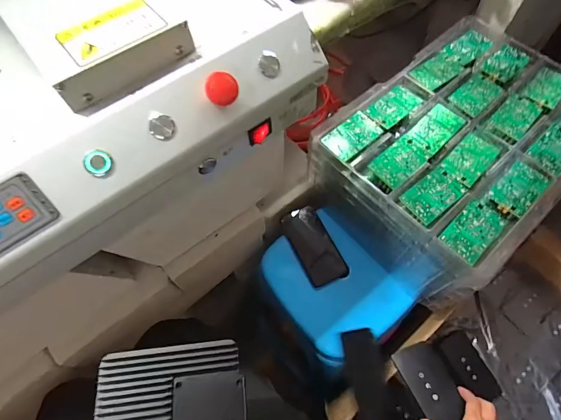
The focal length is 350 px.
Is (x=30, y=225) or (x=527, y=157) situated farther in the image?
(x=527, y=157)

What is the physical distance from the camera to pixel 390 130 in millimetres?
610

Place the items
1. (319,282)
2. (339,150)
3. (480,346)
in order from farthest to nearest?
(480,346) → (319,282) → (339,150)

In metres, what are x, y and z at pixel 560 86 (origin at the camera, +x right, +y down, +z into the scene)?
(0.516, -0.228, 0.630)

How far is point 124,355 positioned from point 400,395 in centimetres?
55.0

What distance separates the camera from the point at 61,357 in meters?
0.544

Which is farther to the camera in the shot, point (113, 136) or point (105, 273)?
point (105, 273)

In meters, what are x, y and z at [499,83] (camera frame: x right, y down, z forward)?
(0.409, -0.238, 0.645)

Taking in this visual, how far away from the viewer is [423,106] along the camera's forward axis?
636 mm

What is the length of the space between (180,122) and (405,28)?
0.935 m

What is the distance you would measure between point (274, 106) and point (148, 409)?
31.6 centimetres

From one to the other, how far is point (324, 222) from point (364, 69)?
0.695m

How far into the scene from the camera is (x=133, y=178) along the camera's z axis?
0.307 m

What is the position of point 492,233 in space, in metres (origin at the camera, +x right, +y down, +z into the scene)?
(0.320, 0.036, 0.519)

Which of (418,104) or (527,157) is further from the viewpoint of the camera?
(418,104)

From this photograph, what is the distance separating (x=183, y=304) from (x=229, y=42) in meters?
0.515

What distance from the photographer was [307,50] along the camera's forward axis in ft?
1.176

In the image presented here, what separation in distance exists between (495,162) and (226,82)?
0.492m

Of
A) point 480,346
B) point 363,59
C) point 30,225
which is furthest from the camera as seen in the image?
point 363,59

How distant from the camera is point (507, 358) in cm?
71.2

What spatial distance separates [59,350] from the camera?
544mm

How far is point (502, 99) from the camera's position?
624 millimetres

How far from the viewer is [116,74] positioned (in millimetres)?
298
